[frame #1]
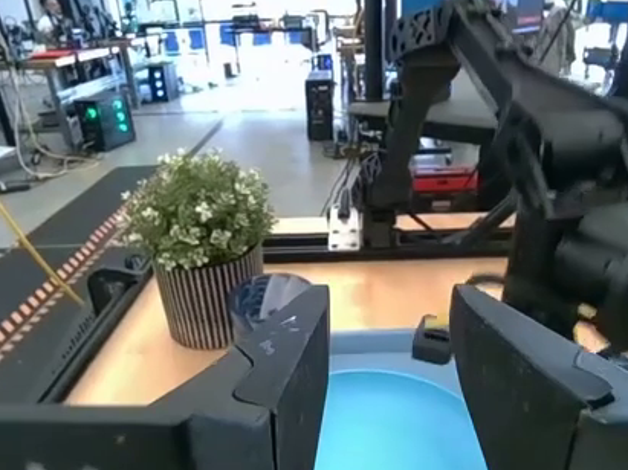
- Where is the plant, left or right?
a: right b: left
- b: left
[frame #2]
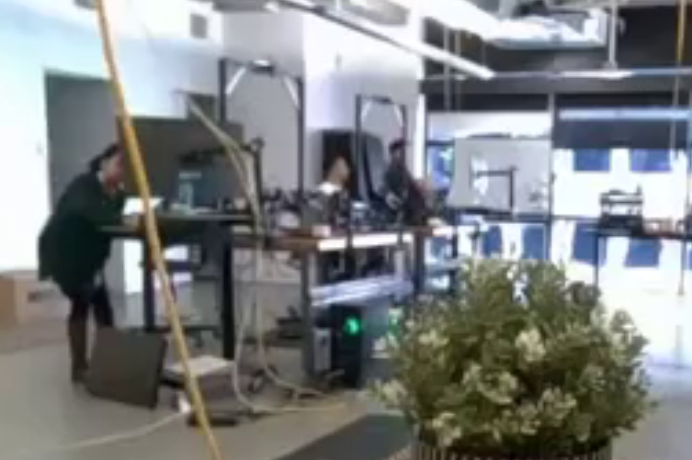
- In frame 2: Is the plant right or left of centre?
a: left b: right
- b: right
